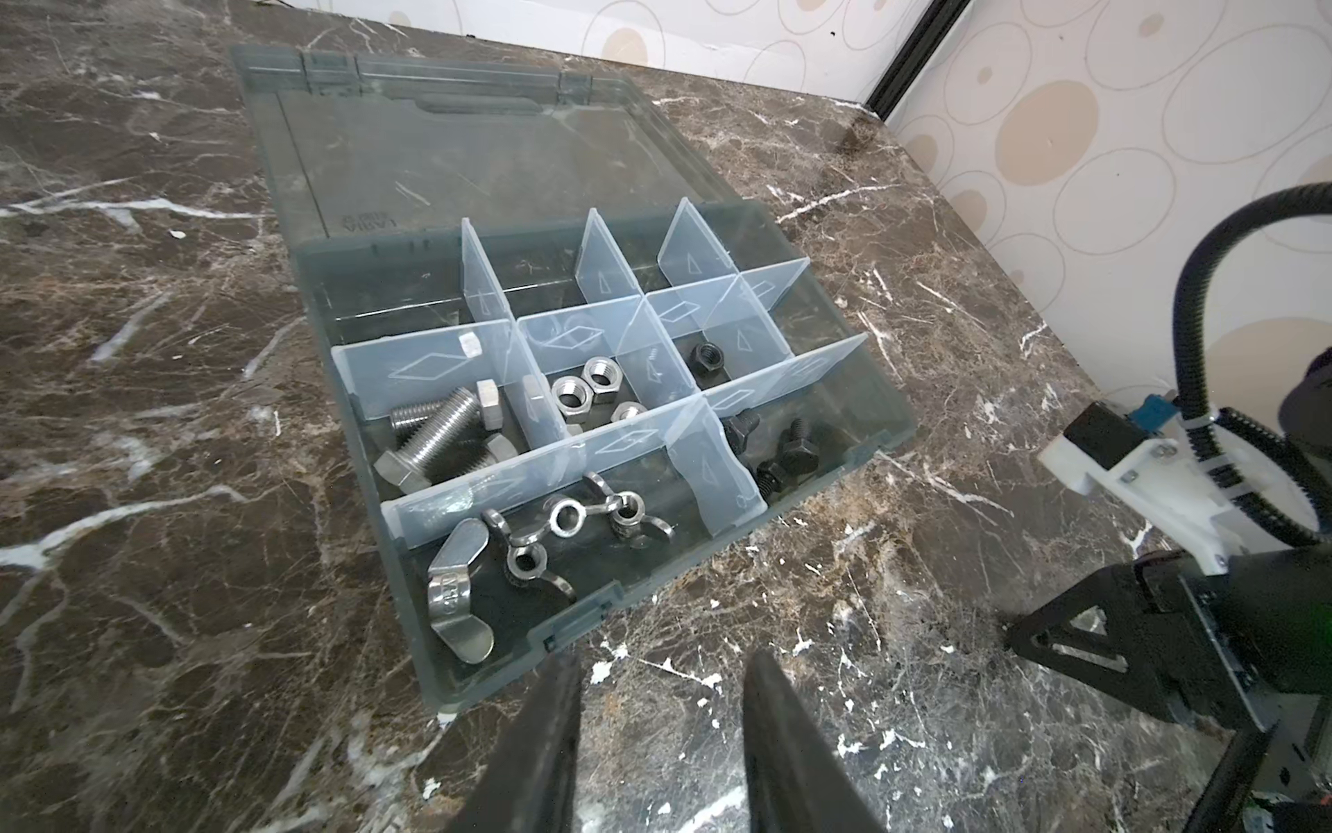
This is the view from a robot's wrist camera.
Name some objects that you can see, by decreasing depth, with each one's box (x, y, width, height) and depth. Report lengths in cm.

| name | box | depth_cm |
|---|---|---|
| black nut | [687, 341, 37, 37] | 32.3 |
| black bolt | [777, 418, 42, 58] | 29.1 |
| silver hex nut | [582, 357, 41, 47] | 28.7 |
| black bolt | [754, 460, 32, 42] | 27.8 |
| silver hex nut | [552, 376, 41, 47] | 27.2 |
| clear plastic organizer box | [234, 47, 680, 664] | 25.6 |
| silver hex nut | [477, 378, 26, 53] | 23.1 |
| silver bolt | [389, 400, 56, 42] | 22.2 |
| silver bolt | [462, 434, 56, 40] | 22.0 |
| silver bolt | [375, 387, 106, 107] | 20.1 |

